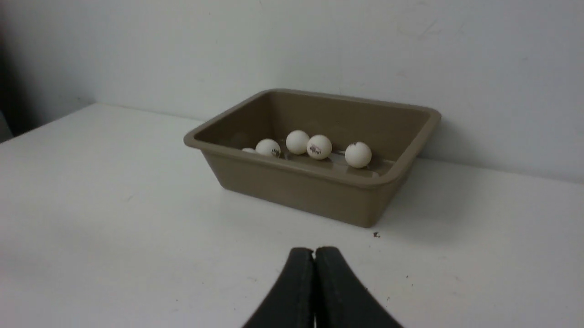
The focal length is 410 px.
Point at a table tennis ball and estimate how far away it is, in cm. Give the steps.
Position in the image: (319, 147)
Opposite edges: (306, 147), (331, 147)
Size in the image = 331 − 306 = 25 px
Actual size ≈ 4.0 cm
Depth = focal length × actual size / size in the image = 410 × 4.0 / 25 = 65.6 cm
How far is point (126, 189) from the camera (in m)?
0.634
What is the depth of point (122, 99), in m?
0.948
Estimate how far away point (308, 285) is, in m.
0.092
